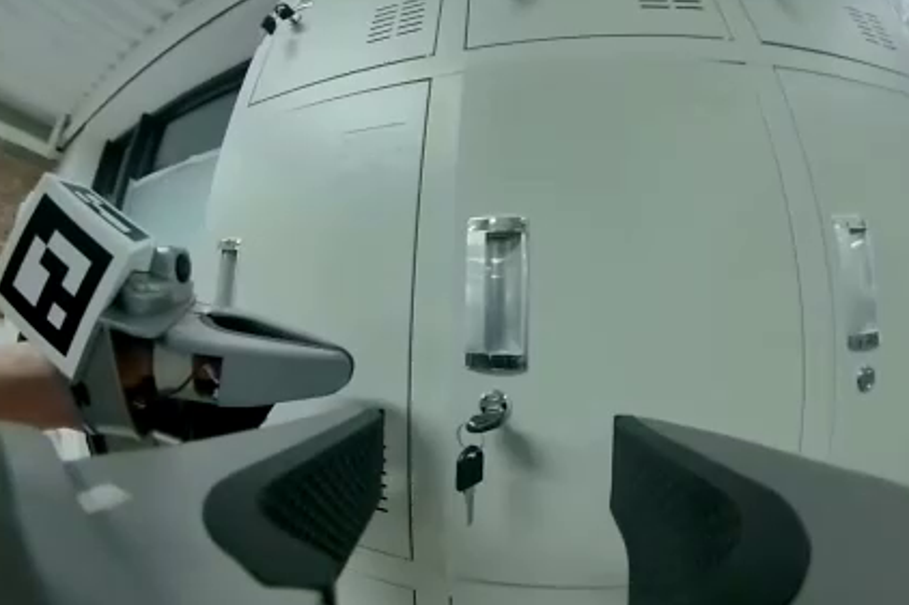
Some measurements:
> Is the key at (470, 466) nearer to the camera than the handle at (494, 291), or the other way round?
The key
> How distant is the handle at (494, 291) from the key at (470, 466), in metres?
About 0.114 metres
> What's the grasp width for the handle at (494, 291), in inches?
About 1.7 inches
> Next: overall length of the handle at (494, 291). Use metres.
About 0.111 metres
